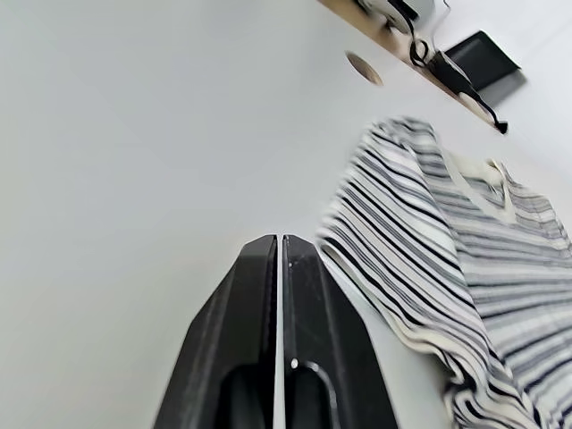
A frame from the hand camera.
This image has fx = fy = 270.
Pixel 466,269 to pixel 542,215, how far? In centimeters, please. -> 27.9
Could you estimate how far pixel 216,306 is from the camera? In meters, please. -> 0.064
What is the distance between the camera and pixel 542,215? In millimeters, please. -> 365
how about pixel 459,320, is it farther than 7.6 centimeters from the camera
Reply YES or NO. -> YES
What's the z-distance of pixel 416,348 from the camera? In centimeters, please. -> 12.9
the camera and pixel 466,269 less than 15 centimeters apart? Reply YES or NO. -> NO
